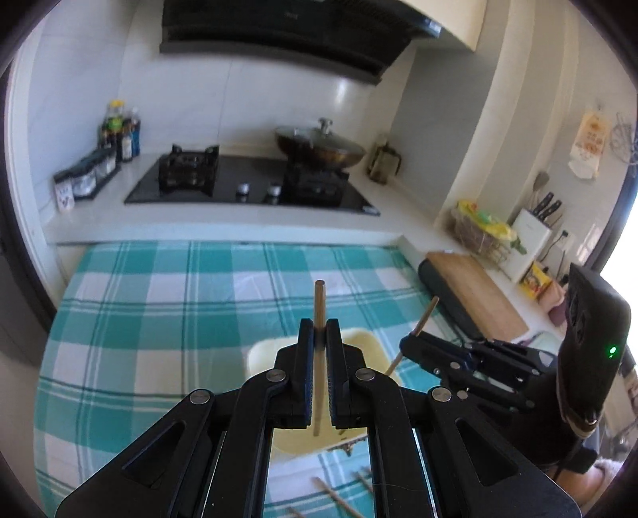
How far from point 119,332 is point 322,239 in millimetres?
508

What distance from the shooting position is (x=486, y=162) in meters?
0.720

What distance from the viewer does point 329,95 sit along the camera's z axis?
0.885 m

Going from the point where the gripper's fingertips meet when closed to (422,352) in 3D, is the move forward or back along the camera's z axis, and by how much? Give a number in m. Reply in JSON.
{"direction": "forward", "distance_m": 0.020}

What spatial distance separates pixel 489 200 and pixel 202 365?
3.453 feet

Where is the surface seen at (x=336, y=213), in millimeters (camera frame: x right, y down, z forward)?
(57, -145, 696)

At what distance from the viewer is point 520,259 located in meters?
0.662

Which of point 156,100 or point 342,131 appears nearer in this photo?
point 156,100

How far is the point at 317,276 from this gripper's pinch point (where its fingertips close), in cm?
42.1

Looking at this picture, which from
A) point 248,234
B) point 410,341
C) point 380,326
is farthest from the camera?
point 248,234

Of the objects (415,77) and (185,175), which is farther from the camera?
(415,77)

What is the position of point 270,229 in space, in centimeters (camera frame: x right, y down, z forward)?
(-10.9, -8.1, 56.6)

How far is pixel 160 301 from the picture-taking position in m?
0.383

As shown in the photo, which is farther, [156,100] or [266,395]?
[156,100]

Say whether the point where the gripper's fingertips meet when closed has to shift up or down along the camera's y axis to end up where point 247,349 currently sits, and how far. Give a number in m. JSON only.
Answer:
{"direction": "down", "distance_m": 0.102}

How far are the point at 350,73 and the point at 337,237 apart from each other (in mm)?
703

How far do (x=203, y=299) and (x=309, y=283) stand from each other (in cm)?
22.1

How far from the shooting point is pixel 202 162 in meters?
0.658

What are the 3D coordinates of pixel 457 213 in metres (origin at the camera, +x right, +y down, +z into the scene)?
(0.516, -0.186, 0.787)

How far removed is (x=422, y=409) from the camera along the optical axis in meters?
0.064

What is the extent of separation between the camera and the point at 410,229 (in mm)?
746

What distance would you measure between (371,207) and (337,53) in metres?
0.617

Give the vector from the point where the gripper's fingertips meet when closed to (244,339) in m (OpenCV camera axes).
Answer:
(-0.119, 0.090, 0.251)

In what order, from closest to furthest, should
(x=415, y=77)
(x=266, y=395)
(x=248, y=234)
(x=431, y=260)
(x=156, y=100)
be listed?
(x=266, y=395), (x=248, y=234), (x=431, y=260), (x=156, y=100), (x=415, y=77)

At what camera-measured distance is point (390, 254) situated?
2.274 ft

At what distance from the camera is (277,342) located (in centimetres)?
26.0

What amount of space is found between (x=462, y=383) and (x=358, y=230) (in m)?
0.565
